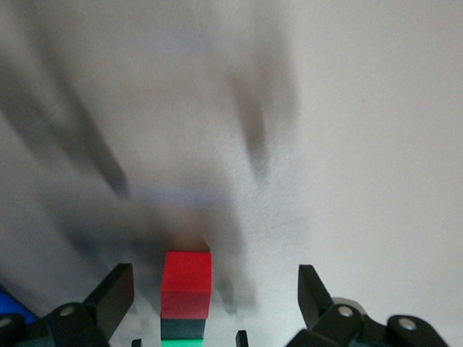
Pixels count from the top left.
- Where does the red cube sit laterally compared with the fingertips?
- Best guess: 22 millimetres left.
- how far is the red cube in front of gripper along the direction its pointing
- 27 millimetres or so.
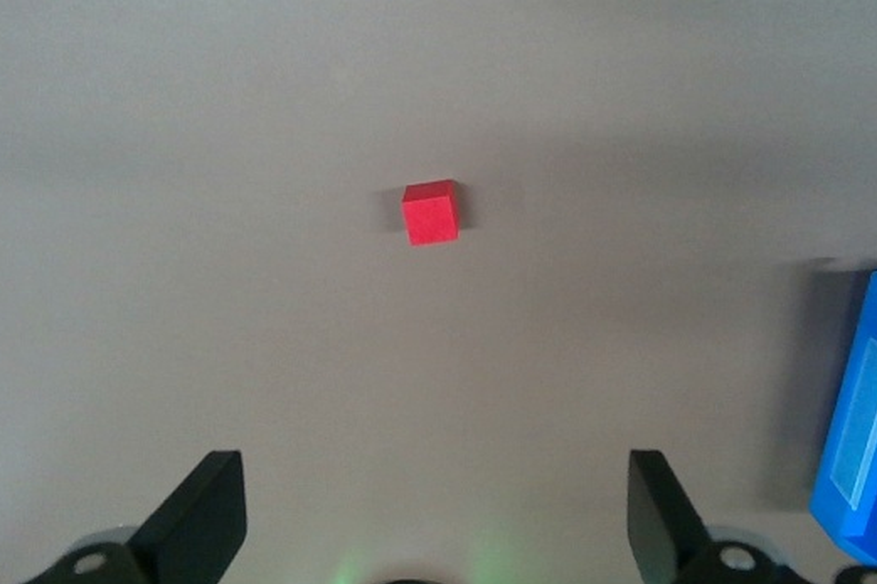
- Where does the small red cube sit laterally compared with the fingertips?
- Best guess: 24 millimetres left.
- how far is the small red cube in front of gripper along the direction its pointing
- 300 millimetres or so.
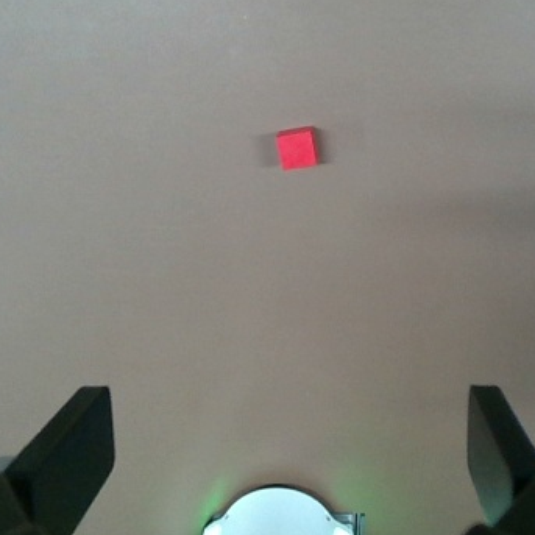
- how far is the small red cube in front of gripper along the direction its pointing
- 441 millimetres or so.
